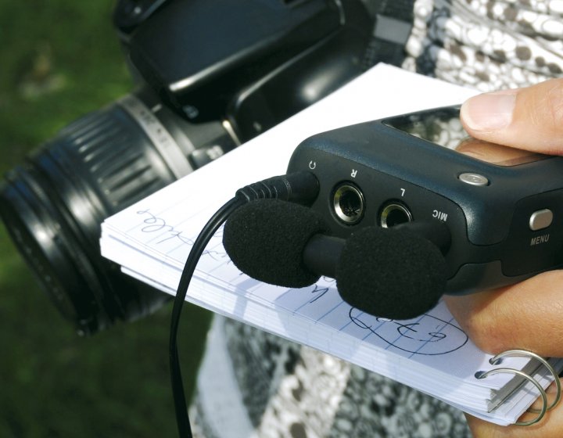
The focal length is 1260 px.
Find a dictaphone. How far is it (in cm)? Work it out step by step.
Location: (442, 191)
Edges: (299, 144), (562, 233)
Size in the image = sqrt((562 - 299)**2 + (233 - 144)**2) = 278 px
True size ~ 7.6 cm
Distance = focal length * true size / size in the image = 1260 * 7.6 / 278 = 34.4 cm
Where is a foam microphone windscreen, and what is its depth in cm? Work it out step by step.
Location: (391, 273)
Edges: (338, 264), (445, 281)
Size in the image = sqrt((445 - 338)**2 + (281 - 264)**2) = 108 px
True size ~ 2.7 cm
Distance = focal length * true size / size in the image = 1260 * 2.7 / 108 = 31.5 cm
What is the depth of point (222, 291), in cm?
36.9
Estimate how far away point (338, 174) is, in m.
0.351
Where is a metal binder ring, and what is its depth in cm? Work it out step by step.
Location: (539, 360)
Edges: (507, 350), (561, 394)
Size in the image = sqrt((561 - 507)**2 + (394 - 350)**2) = 70 px
True size ~ 1.9 cm
Distance = focal length * true size / size in the image = 1260 * 1.9 / 70 = 34.2 cm
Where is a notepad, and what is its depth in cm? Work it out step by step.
Location: (317, 305)
Edges: (179, 180), (536, 396)
Size in the image = sqrt((536 - 179)**2 + (396 - 180)**2) = 417 px
True size ~ 12.3 cm
Distance = focal length * true size / size in the image = 1260 * 12.3 / 417 = 37.2 cm
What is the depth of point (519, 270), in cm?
34.6
